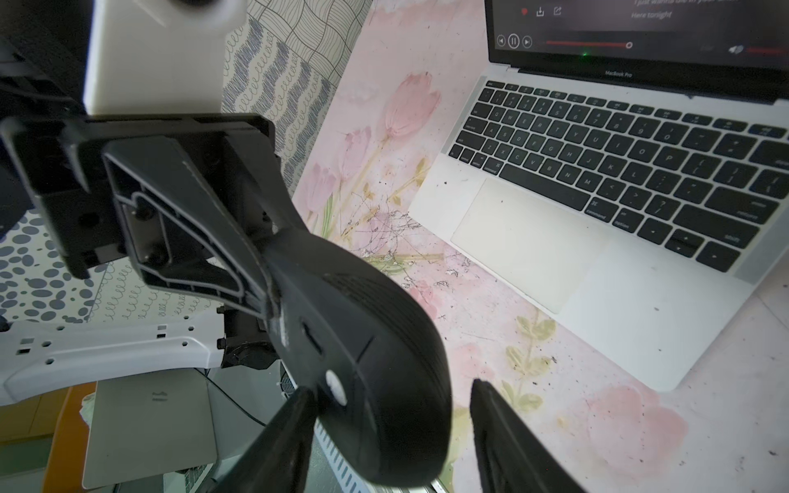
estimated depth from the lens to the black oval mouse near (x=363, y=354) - 6.7 cm
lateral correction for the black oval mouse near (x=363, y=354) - left 0.7 cm
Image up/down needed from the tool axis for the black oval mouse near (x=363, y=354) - up
